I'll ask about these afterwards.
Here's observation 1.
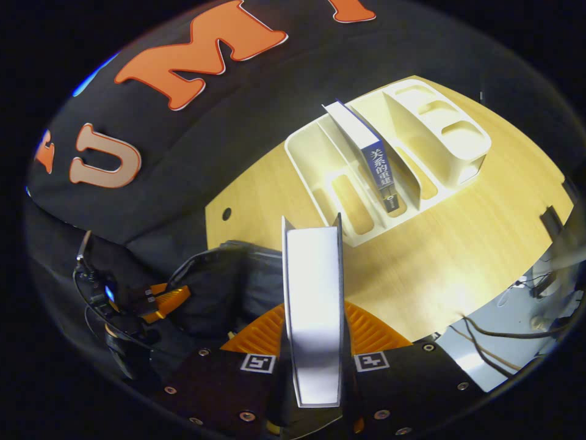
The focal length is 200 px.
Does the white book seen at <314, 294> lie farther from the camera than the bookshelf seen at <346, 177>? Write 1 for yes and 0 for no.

0

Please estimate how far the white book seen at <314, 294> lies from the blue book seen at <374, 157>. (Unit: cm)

roughly 19.4 cm

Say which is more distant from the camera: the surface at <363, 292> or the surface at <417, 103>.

the surface at <363, 292>

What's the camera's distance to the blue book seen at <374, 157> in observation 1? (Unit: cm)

roughly 21.4 cm

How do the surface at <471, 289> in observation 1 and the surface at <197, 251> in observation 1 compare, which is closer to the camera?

the surface at <471, 289> in observation 1

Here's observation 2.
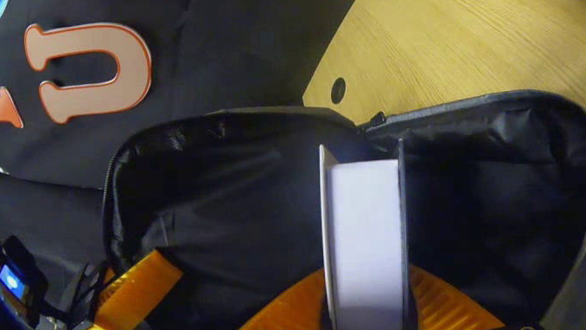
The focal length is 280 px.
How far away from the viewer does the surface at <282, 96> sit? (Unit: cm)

roughly 69.4 cm

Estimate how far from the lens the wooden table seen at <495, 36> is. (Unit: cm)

roughly 19.8 cm

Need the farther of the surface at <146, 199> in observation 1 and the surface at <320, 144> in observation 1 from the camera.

the surface at <146, 199> in observation 1

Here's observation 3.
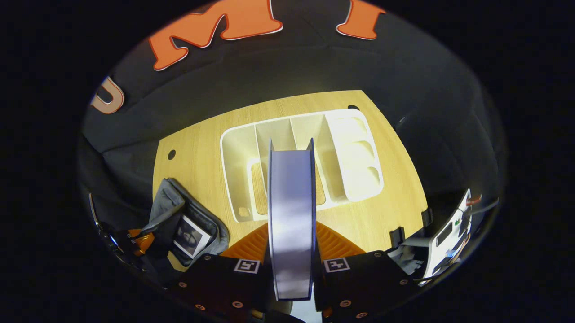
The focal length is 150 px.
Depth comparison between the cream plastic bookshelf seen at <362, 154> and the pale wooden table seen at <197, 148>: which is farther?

the pale wooden table

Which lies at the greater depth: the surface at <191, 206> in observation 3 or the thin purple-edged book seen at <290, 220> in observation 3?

the surface at <191, 206> in observation 3

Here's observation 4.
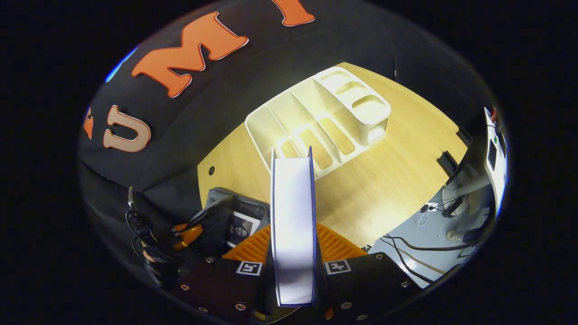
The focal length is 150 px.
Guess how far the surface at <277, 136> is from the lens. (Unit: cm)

roughly 48.7 cm

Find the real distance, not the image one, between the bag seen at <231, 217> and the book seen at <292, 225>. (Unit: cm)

roughly 44.0 cm

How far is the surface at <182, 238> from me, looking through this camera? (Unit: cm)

roughly 23.0 cm

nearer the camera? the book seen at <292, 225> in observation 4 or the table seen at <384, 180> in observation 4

the book

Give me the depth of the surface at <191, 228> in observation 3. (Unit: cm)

roughly 34.4 cm

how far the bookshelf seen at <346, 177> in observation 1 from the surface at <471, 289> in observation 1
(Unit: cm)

roughly 40.7 cm

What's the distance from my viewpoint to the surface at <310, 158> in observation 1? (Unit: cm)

roughly 41.3 cm

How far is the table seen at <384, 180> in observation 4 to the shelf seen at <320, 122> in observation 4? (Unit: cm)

roughly 29.9 cm

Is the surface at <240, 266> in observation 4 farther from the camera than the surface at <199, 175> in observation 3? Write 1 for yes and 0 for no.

0

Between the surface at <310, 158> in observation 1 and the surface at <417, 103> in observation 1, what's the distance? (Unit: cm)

roughly 26.6 cm

